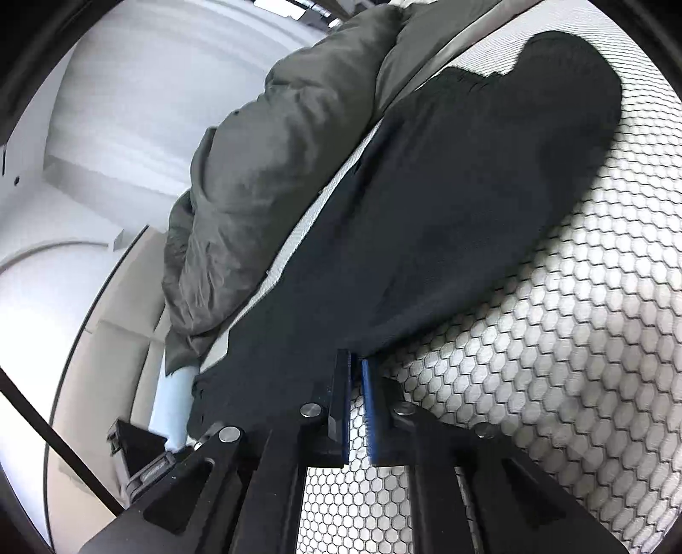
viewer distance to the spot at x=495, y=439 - 2.3 inches
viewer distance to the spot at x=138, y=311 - 48.9 inches
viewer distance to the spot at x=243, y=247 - 21.0 inches
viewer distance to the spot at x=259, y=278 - 23.3 inches
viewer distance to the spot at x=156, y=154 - 54.6 inches
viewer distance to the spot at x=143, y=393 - 39.6 inches
